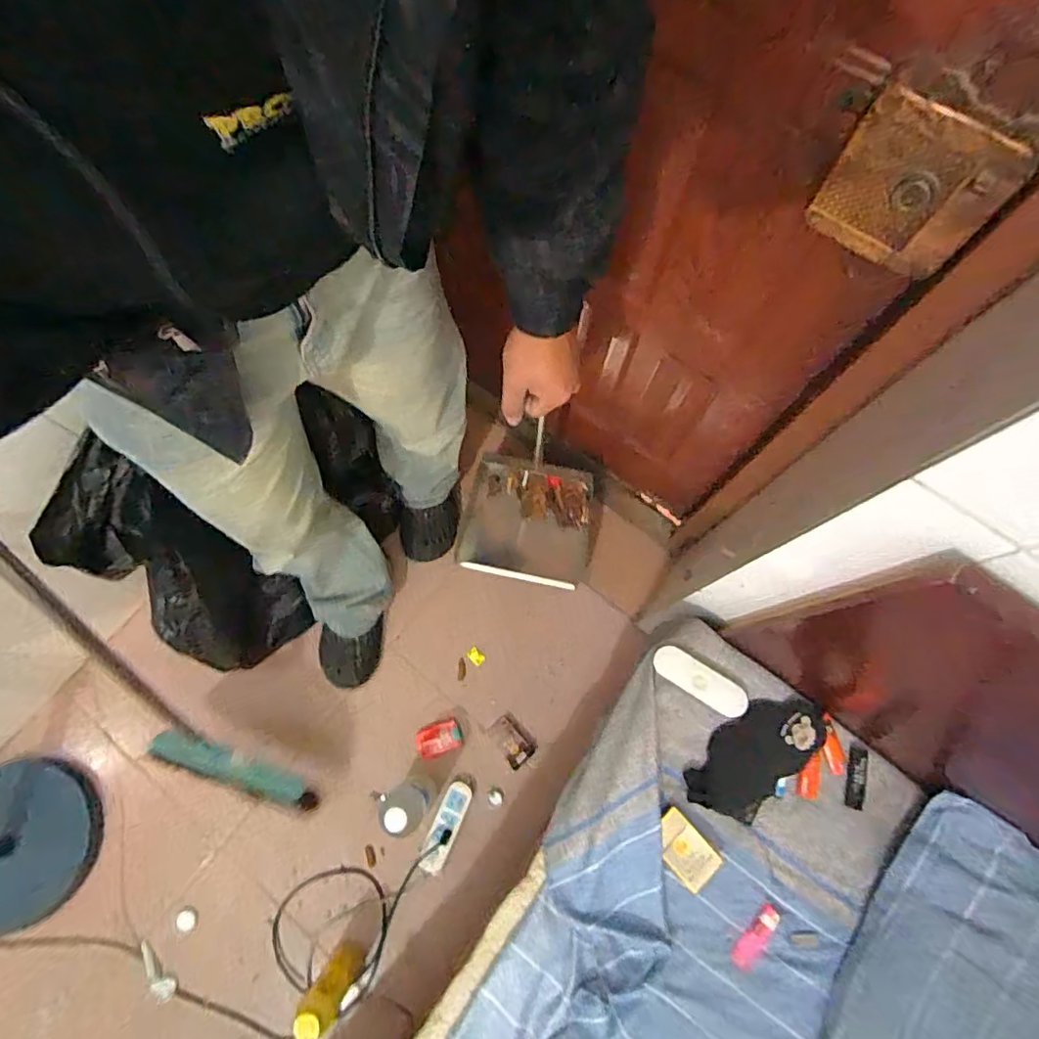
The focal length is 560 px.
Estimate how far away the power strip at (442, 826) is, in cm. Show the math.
Edge pixels: (464, 780), (426, 874)
Real span ≈ 20.3 cm
Apparent span = √((464 - 426)² + (874 - 780)²) = 101 px
Distance = focal length × real span / apparent span = 560 × 20.3 / 101 = 112.6 cm
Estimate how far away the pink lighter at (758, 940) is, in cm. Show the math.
Edge pixels: (776, 908), (735, 966)
Real span ≈ 9.0 cm
Apparent span = √((776 - 735)² + (966 - 908)²) = 71 px
Distance = focal length × real span / apparent span = 560 × 9.0 / 71 = 71.0 cm
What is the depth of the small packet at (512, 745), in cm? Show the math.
Edge pixels: (496, 719), (528, 761)
Real span ≈ 10.9 cm
Apparent span = √((528 - 496)² + (761 - 719)²) = 53 px
Distance = focal length × real span / apparent span = 560 × 10.9 / 53 = 115.2 cm
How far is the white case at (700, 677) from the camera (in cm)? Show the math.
Edge pixels: (654, 651), (746, 710)
Real span ≈ 15.2 cm
Apparent span = √((746 - 654)² + (710 - 651)²) = 109 px
Distance = focal length × real span / apparent span = 560 × 15.2 / 109 = 78.1 cm
